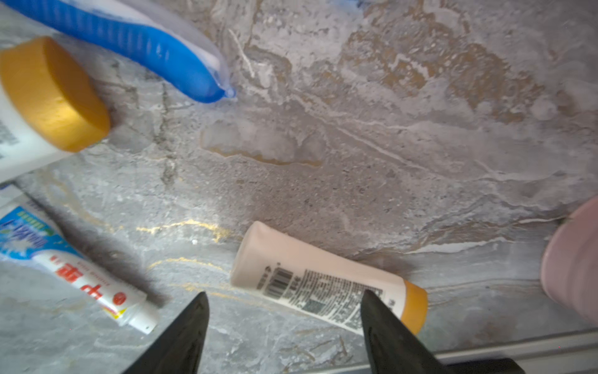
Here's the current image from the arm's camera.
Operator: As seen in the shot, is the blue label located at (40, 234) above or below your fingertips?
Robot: above
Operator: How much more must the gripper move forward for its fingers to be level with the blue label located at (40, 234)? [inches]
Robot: 1.0 in
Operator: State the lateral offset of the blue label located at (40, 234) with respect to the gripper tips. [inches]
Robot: left 5.3 in
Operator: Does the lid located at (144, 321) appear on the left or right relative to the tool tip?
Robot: left
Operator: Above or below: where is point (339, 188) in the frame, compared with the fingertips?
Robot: above
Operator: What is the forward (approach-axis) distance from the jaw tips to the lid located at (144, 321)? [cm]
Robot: 1.7 cm
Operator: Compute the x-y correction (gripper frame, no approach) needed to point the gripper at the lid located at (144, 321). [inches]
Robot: left 3.5 in, then down 1.6 in
